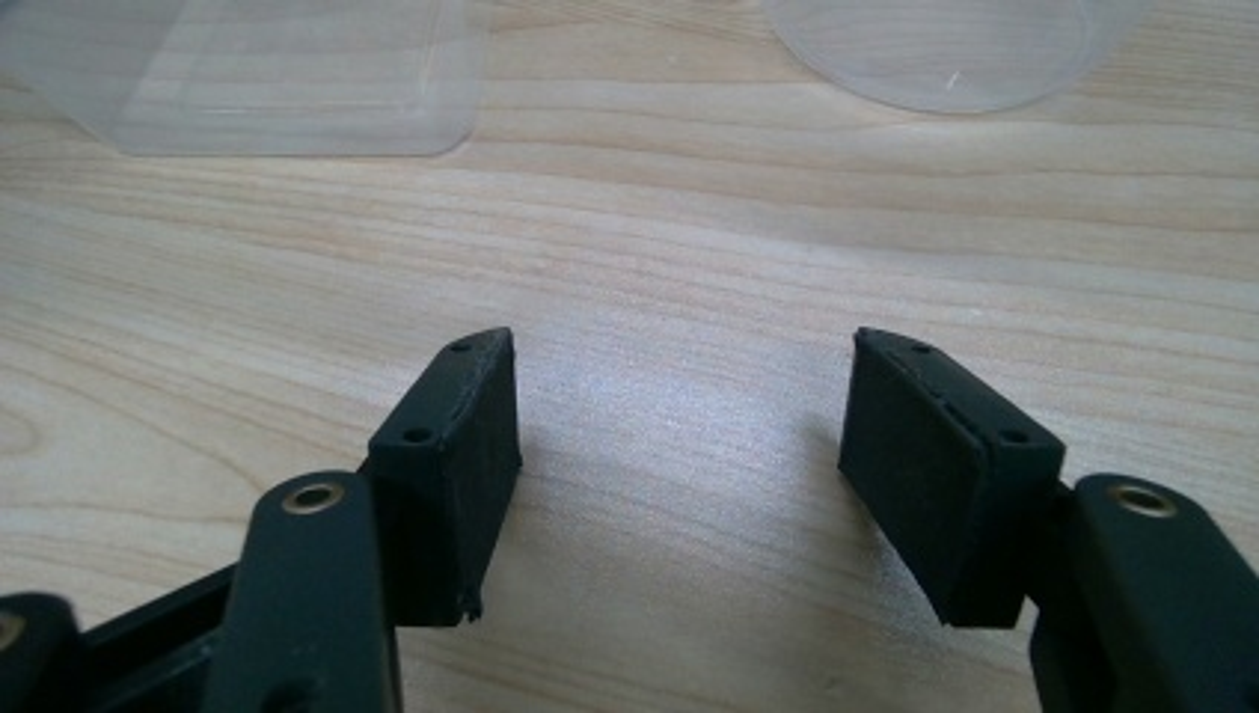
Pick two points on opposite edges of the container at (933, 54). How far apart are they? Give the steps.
Actual size ~ 7.7 cm
Edges: (797, 56), (1106, 56)
Apparent size = 1106 - 797 = 309 px
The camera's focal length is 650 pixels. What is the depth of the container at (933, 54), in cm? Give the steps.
Depth = focal length * actual size / apparent size = 650 * 7.7 / 309 = 16.2 cm
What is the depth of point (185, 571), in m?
0.099
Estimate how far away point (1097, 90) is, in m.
0.152
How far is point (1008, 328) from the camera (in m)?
0.120
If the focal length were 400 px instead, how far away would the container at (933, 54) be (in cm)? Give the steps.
Depth = focal length * actual size / apparent size = 400 * 7.7 / 309 = 10.0 cm
